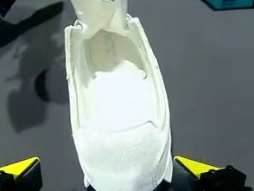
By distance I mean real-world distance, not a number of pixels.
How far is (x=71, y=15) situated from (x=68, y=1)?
10.7 cm

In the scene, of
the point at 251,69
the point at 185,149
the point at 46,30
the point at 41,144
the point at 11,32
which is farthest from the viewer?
the point at 11,32

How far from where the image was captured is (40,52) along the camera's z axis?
1.105ft

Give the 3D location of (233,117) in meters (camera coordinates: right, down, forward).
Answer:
(0.136, 0.028, 0.203)

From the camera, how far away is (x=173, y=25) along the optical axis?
0.33 metres

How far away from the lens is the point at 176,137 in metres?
0.20

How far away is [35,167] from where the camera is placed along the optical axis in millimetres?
93

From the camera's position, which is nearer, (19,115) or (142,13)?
(19,115)

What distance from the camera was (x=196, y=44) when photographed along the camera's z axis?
0.949ft

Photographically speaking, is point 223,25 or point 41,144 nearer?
point 41,144

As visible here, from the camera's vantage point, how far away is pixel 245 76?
0.779 ft

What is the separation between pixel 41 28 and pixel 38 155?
331 millimetres

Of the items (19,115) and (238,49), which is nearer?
(19,115)

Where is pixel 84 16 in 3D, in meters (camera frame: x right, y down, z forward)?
(-0.042, -0.081, 0.170)

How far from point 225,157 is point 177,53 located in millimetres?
174

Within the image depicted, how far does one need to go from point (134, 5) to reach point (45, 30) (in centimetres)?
22.0

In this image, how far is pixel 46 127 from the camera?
22.9 cm

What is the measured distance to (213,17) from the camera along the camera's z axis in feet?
1.10

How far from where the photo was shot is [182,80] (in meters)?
0.25

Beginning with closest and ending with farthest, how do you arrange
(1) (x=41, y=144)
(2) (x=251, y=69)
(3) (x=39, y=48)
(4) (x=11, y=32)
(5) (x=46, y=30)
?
(1) (x=41, y=144) < (2) (x=251, y=69) < (3) (x=39, y=48) < (5) (x=46, y=30) < (4) (x=11, y=32)

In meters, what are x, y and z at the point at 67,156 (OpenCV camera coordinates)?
(-0.069, 0.073, 0.201)

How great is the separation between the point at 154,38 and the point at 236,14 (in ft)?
0.75

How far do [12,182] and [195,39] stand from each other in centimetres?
32.2
